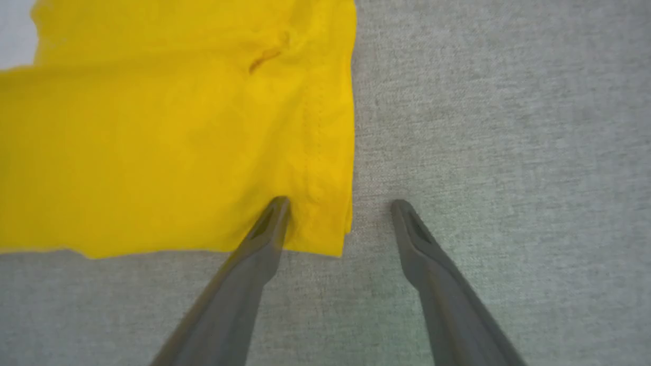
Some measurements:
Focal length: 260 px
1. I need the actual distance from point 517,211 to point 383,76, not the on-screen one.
6.9 centimeters
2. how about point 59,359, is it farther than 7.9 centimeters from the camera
Yes
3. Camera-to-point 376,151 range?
9.7 centimeters
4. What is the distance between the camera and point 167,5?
10.5 centimeters
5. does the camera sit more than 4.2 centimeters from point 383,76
Yes
